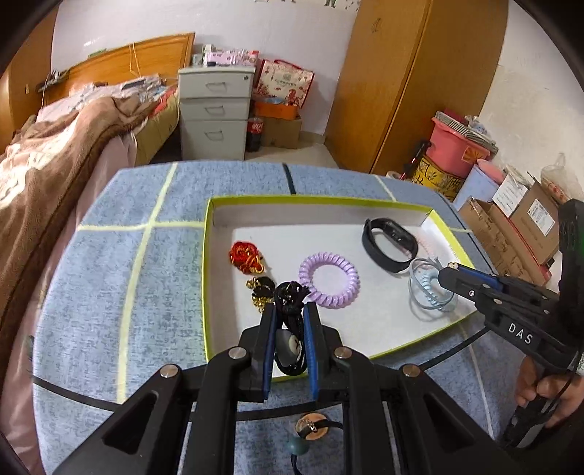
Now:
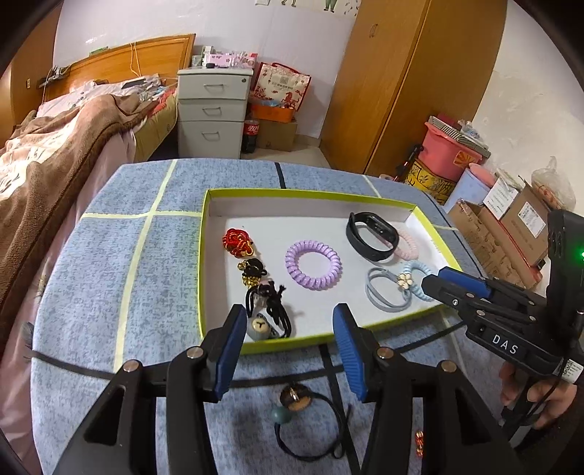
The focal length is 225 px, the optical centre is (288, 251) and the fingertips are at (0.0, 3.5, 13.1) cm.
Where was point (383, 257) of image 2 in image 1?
[402, 268]
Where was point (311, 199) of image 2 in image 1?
[323, 205]
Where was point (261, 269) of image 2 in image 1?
[273, 289]
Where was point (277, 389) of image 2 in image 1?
[293, 419]
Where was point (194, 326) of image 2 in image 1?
[201, 353]
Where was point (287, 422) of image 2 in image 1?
[304, 452]
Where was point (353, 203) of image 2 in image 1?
[367, 208]
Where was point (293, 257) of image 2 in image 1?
[307, 272]
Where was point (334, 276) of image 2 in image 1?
[352, 292]
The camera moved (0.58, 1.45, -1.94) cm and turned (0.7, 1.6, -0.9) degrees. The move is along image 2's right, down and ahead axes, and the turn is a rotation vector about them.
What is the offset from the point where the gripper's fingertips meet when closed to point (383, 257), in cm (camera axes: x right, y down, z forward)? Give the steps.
Match in image 1: (402, 268)
Lens distortion: too large to triangulate
Depth by eye ≈ 22.0 cm
Right of the camera ≈ 9.9 cm
Down from the camera ≈ 0.6 cm
Offset = (right, down, depth) - fingertips = (9.9, 0.6, 22.0) - (0.0, 3.5, 13.1) = (9.9, -2.9, 8.9) cm
Between the fingers? no
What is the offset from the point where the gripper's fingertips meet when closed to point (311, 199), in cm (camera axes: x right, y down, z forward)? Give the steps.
Match in image 1: (323, 205)
Lens distortion: small
With the camera's turn undone = (323, 205) rotated by (-0.7, -1.6, 0.9) degrees = (317, 209)
Parallax in y = 209 - 199 = 10 px
Pixels from centre = 209 - 251 = -42 px
Depth = (focal length × move down - pixels from centre × move ahead) / parallax = (225 × 1.45 - (-42) × (-1.94)) / 10 = (326.25 - 81.48) / 10 = 244.77 / 10 = 24.5 cm
Right of the camera ≈ 2.5 cm
Down from the camera ≈ -5.8 cm
Offset = (right, down, depth) - fingertips = (2.5, -5.8, 24.5) - (0.0, 3.5, 13.1) = (2.5, -9.3, 11.4) cm
Between the fingers? no
